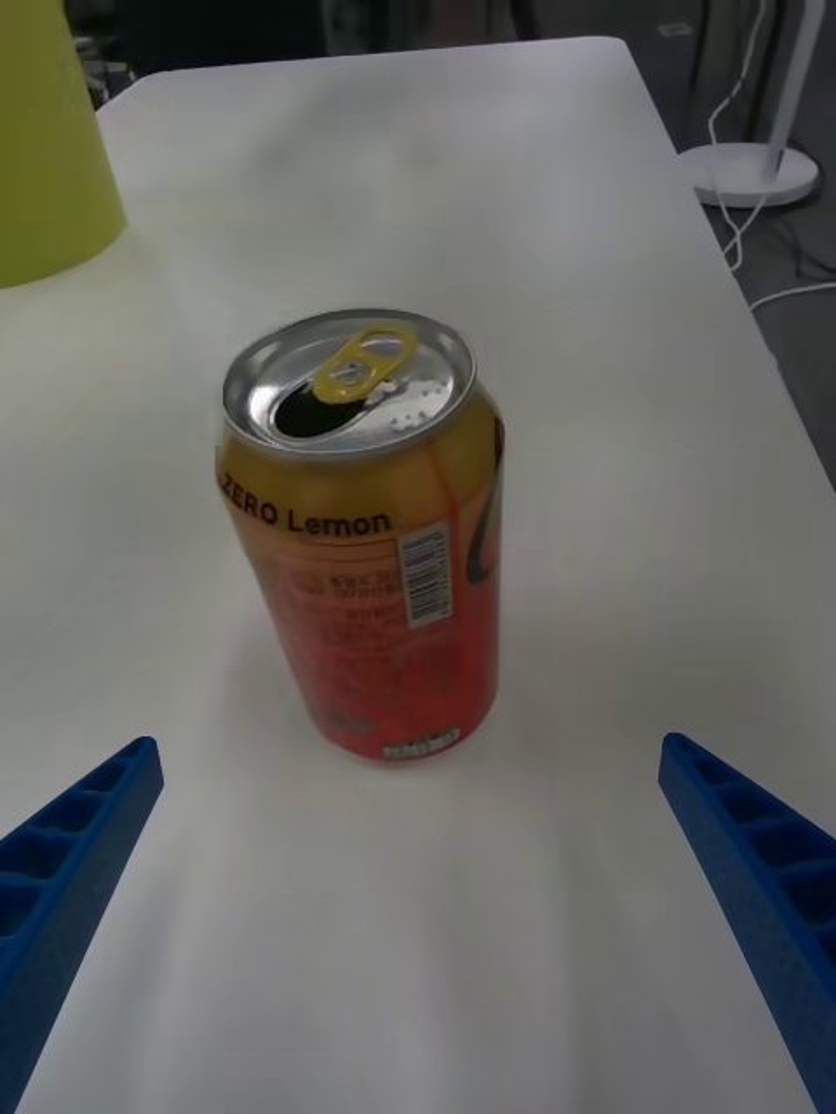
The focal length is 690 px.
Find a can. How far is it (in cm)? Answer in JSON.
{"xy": [366, 489], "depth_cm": 13.3}
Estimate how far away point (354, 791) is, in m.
0.213
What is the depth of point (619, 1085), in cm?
15.8
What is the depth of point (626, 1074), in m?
0.160
